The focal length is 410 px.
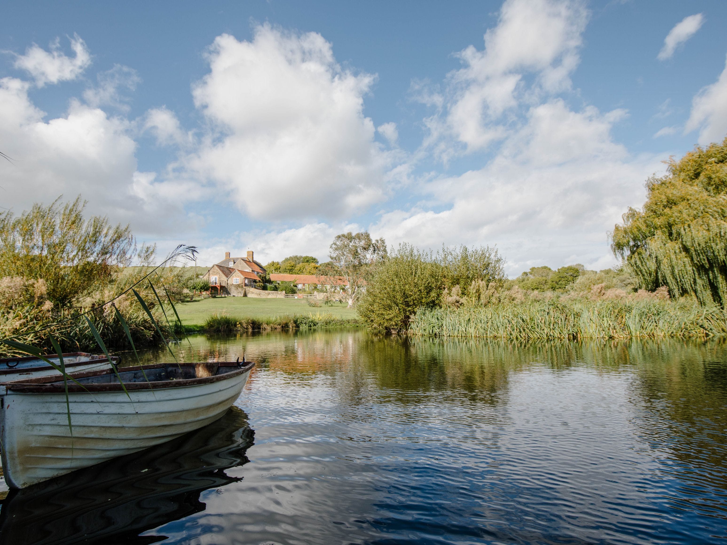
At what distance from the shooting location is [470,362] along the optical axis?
48.3ft

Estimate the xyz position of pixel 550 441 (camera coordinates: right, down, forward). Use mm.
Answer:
(2883, 2617, 6416)

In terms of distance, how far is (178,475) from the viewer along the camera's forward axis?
555cm

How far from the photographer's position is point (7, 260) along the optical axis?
1591cm

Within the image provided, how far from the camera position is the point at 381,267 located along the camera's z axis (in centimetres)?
2946

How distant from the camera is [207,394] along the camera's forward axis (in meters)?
6.81

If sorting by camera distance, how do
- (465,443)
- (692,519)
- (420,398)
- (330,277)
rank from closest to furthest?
(692,519), (465,443), (420,398), (330,277)

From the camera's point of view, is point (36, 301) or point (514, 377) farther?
point (36, 301)

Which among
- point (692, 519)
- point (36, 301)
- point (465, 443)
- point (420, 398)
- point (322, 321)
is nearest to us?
point (692, 519)

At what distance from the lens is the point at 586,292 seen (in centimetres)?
2286

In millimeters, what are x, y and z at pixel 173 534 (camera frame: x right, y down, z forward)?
(-1918, 2650, 4163)

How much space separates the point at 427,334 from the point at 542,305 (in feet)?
24.0

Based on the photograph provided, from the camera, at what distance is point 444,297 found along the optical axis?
25.9 m

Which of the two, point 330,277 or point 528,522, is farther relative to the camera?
point 330,277

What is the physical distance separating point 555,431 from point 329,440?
3.73 m

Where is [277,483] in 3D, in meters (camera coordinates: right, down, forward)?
(-1.09, 2.68, 5.26)

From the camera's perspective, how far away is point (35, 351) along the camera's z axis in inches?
98.5

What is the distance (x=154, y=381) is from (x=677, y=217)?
77.8 feet

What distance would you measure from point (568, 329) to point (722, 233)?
7649 mm

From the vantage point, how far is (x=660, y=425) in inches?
275

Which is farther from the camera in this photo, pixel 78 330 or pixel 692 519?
pixel 78 330

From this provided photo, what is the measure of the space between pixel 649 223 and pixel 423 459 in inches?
896

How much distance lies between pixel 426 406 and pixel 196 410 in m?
4.60
